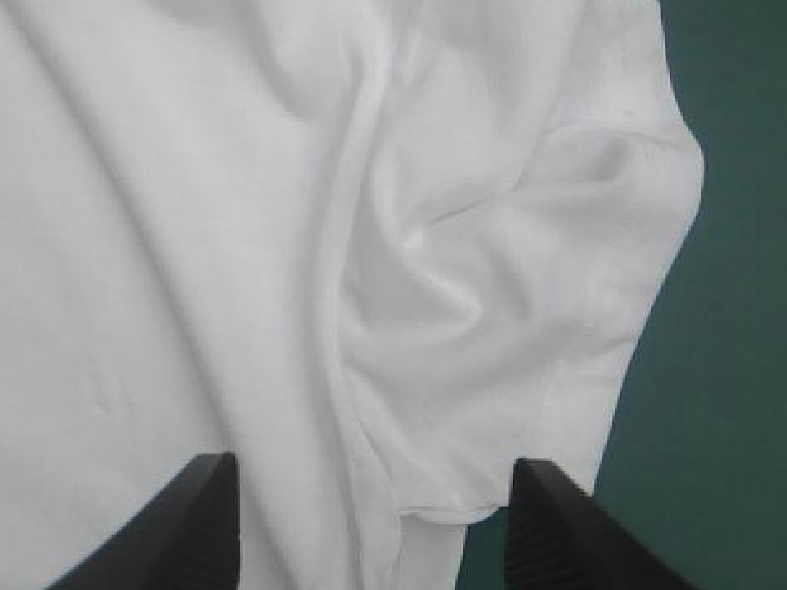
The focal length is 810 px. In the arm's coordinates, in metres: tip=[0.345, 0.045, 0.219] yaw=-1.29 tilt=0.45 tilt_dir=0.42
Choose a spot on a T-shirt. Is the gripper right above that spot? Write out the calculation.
T-shirt: at (334, 214)
Where the gripper would land: (393, 438)
Error right in the image ≈ -0.020 m
Error up in the image ≈ 0.070 m
Image right, in the arm's axes = (cos(yaw), sin(yaw)) = (cos(-1.29), sin(-1.29)) = (0.277, -0.961)
Image up, in the arm's axes = (-sin(yaw), cos(yaw)) = (0.961, 0.277)
Move = error right × image right + error up × image up = -0.020 × (0.277, -0.961) + 0.070 × (0.961, 0.277) = (0.062, 0.039) m
Goal = tip + move = (0.345, 0.045) + (0.062, 0.039) = (0.407, 0.084) m
Length of the move = √(0.062² + 0.039²) = 0.073 m
Lined up (within 0.02 m)? 0.073 ≥ 0.02, so no
